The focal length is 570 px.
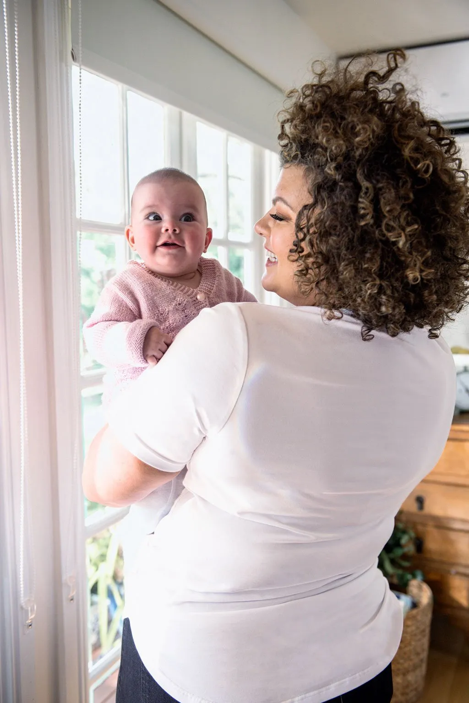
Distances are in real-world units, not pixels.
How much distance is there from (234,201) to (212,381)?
5.60 ft

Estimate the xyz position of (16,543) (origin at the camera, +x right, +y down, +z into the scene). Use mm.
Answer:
(-399, 352, 1042)

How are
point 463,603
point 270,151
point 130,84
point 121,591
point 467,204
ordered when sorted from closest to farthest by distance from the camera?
point 467,204, point 130,84, point 121,591, point 270,151, point 463,603

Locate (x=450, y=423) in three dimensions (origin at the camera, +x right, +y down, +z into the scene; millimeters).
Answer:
(329, 110, 867)

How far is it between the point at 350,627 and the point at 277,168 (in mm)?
1961

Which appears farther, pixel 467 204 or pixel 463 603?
pixel 463 603

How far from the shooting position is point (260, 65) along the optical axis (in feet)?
6.22

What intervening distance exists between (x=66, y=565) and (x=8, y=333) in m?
0.50

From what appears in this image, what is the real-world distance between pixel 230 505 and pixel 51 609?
681 millimetres

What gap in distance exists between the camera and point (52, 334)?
3.66ft

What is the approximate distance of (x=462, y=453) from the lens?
2.61 meters

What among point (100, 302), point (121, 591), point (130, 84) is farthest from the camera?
point (121, 591)

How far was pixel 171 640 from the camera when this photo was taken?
0.79 meters

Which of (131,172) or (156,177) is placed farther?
(131,172)

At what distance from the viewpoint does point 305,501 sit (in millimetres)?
709

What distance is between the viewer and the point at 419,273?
683 millimetres

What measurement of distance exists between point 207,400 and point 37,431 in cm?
59

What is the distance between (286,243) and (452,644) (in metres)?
2.61

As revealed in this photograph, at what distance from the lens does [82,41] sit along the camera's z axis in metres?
1.19

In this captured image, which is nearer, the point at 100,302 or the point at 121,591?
the point at 100,302

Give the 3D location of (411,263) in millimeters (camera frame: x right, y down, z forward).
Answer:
(210, -104, 677)

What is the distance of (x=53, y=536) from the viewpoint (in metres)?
1.17

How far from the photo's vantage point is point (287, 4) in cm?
211
